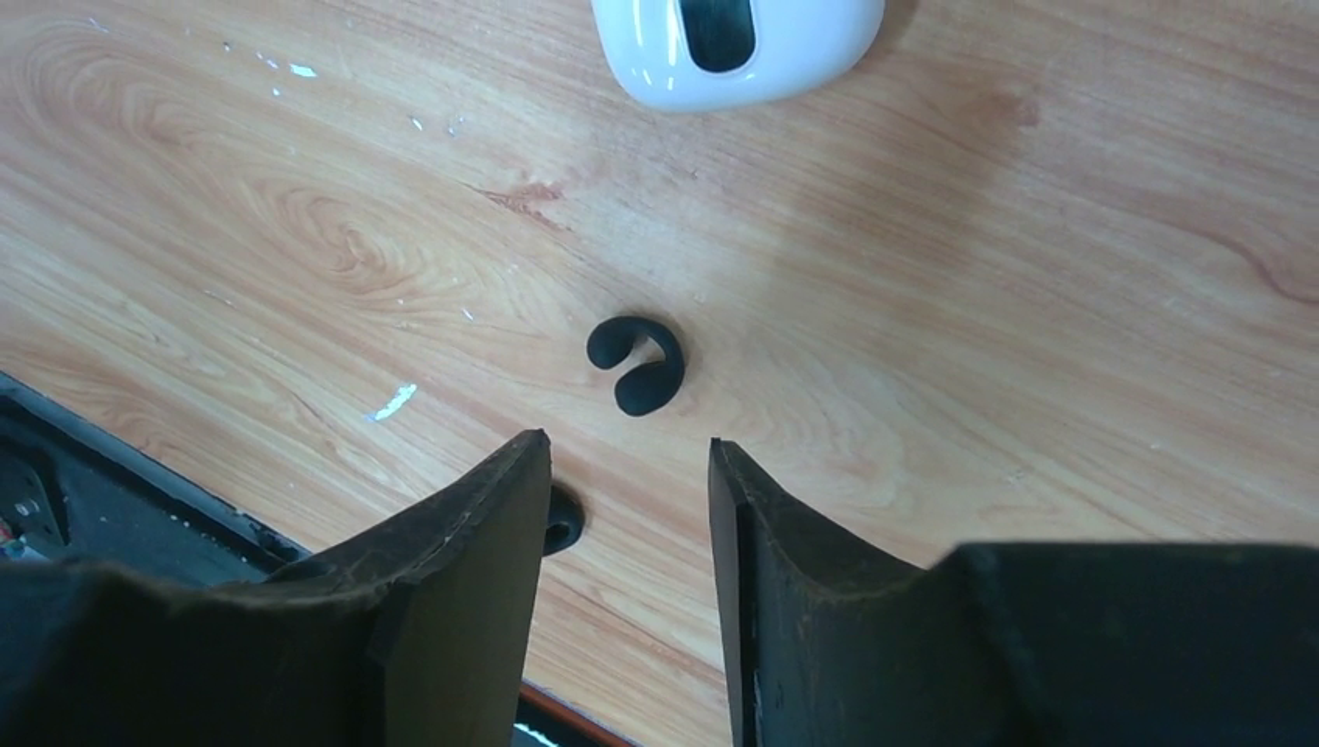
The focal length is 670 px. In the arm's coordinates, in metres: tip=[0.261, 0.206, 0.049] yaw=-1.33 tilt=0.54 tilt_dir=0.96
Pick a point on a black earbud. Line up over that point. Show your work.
Black earbud: pixel (647, 385)
Where the gripper would land: (671, 390)
Gap right in the picture ~ -0.006 m
Gap up in the picture ~ 0.001 m
Picture right, in the arm's axes = (cos(yaw), sin(yaw)) = (cos(-1.33), sin(-1.33)) = (0.238, -0.971)
Picture up, in the arm's axes = (-sin(yaw), cos(yaw)) = (0.971, 0.238)
Move = gap right * picture right + gap up * picture up = -0.006 * (0.238, -0.971) + 0.001 * (0.971, 0.238) = (0.000, 0.006) m
New position = tip + move = (0.261, 0.206) + (0.000, 0.006) = (0.261, 0.212) m
Distance to move = sqrt(0.000**2 + 0.006**2) = 0.006 m
Lined up before moving (within 0.02 m)? 0.006 < 0.02, so yes
